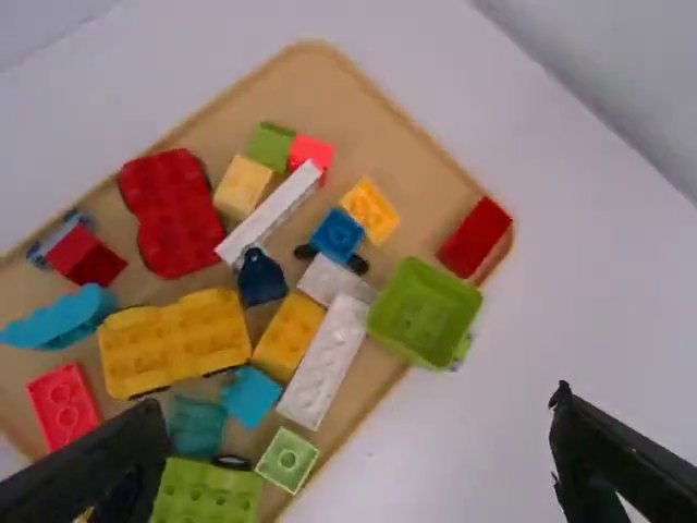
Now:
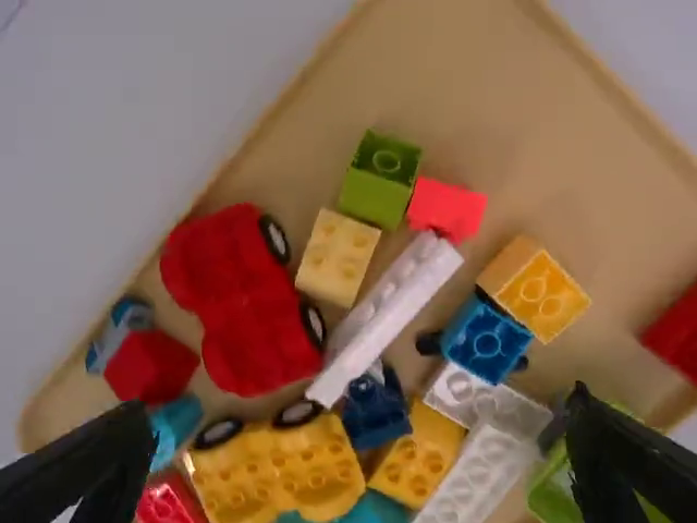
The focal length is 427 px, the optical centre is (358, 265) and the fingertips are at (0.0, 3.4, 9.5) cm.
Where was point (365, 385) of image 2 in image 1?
[256, 258]
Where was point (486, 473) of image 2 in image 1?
[342, 337]
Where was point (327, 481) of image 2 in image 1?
[221, 343]
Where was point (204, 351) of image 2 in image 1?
[138, 239]
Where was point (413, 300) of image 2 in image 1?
[290, 194]
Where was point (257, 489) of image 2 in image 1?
[159, 352]
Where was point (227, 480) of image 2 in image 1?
[134, 344]
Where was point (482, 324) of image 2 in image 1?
[336, 221]
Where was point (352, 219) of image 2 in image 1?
[255, 161]
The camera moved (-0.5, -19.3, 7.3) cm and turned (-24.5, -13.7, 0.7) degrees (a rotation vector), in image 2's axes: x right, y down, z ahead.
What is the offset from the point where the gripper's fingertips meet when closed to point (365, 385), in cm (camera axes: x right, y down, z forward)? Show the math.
In image 1: (256, 258)
Lens distortion: small
Without the rotation = (256, 258) rotated by (24.5, 13.7, -0.7) degrees = (355, 65)
Parallax in y = 65 - 385 = -320 px
Pixels from centre = 65 - 265 = -200 px
Depth = (focal length * move down - pixels from centre * move ahead) / parallax = (427 * (-19.3) - (-200) * 7.3) / (-320) = (-8241.1 - (-1460)) / (-320) = -6781.1 / (-320) = 21.2 cm
Right of the camera = (x - centre x) * depth / focal length = (365 - 358) * 21.2 / 427 = 0.3 cm
Down from the camera = (y - centre y) * depth / focal length = (385 - 265) * 21.2 / 427 = 6.0 cm
Offset = (right, down, depth) - fingertips = (0.3, 6.0, 21.2) - (0.0, 3.4, 9.5) = (0.3, 2.6, 11.7) cm
Would closing now pinch that exact spot? no
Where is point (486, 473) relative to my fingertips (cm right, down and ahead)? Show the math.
In image 1: (342, 337)
Lens distortion: small
Without the rotation = (342, 337) rotated by (24.5, 13.7, -0.7) degrees = (447, 149)
Parallax in y = 149 - 473 = -324 px
Pixels from centre = 149 - 265 = -116 px
Depth = (focal length * move down - pixels from centre * move ahead) / parallax = (427 * (-19.3) - (-116) * 7.3) / (-324) = (-8241.1 - (-846.8)) / (-324) = -7394.3 / (-324) = 22.8 cm
Right of the camera = (x - centre x) * depth / focal length = (486 - 358) * 22.8 / 427 = 6.8 cm
Down from the camera = (y - centre y) * depth / focal length = (473 - 265) * 22.8 / 427 = 11.1 cm
Offset = (right, down, depth) - fingertips = (6.8, 11.1, 22.8) - (0.0, 3.4, 9.5) = (6.8, 7.7, 13.3) cm
Would closing now pinch that exact spot? no
